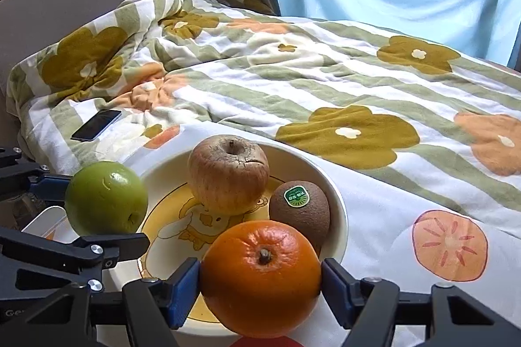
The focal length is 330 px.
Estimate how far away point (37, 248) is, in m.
0.13
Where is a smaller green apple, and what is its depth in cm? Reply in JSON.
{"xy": [105, 196], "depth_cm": 18.0}
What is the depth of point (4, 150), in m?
0.17
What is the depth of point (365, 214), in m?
0.30
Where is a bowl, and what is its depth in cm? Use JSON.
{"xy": [181, 230], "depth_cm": 29.1}
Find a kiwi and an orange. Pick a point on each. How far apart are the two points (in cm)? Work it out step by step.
Kiwi: at (299, 204), depth ≈ 25.4 cm
Orange: at (259, 272), depth ≈ 12.1 cm
Gap in the image plane ≈ 3.6 cm
Depth gap = 25.4 - 12.1 = 13.3 cm
Distance = sqrt(gap in the image plane^2 + depth gap^2) = sqrt(3.6^2 + 13.3^2) = 13.8 cm
